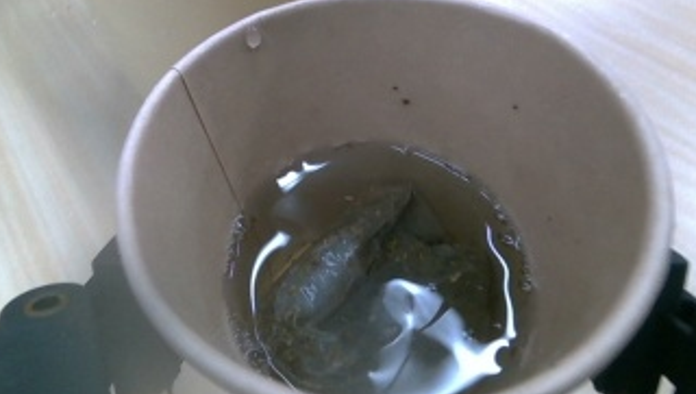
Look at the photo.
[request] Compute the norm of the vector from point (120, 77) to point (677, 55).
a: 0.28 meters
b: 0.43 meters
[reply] a
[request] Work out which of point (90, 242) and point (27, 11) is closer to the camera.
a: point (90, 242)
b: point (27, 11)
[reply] a
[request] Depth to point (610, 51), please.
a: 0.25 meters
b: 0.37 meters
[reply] a
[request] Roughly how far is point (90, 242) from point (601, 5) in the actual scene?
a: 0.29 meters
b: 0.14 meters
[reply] a
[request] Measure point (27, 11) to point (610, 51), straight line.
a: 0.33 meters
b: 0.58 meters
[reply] a
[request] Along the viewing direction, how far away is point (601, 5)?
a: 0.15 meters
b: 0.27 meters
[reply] b
